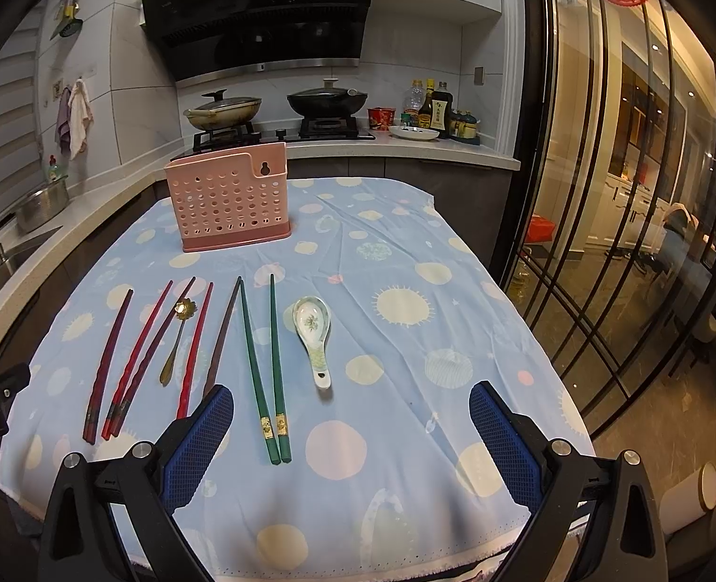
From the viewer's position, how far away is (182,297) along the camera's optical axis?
326mm

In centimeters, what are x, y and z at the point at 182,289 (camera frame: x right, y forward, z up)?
(-23.4, 34.2, 0.5)

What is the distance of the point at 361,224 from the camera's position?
0.50m

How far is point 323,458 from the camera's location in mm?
190

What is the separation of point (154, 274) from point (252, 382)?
0.27 m

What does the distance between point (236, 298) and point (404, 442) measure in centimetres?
24.9

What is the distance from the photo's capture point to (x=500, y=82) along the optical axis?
2.881 ft

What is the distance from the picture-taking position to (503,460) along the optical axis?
79 millimetres

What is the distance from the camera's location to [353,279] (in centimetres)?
37.0

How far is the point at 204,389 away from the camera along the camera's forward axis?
0.23 meters

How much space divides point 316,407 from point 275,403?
35mm

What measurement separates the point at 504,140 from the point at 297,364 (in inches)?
46.26

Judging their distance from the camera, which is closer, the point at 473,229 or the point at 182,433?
the point at 182,433

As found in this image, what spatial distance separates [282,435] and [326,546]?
0.09 m

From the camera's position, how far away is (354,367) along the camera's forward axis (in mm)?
262

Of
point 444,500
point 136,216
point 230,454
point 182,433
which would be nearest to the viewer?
point 182,433

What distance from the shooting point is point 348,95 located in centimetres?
89.8

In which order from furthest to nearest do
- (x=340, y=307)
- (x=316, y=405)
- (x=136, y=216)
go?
(x=136, y=216) → (x=340, y=307) → (x=316, y=405)

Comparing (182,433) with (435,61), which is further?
(435,61)

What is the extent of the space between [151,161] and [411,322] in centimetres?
124.6

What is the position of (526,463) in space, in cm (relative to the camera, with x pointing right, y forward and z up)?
(5.0, 6.5, -5.0)

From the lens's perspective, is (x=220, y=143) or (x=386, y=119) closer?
(x=220, y=143)

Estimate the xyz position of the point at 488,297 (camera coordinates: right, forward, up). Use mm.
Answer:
(172, 358, -7)
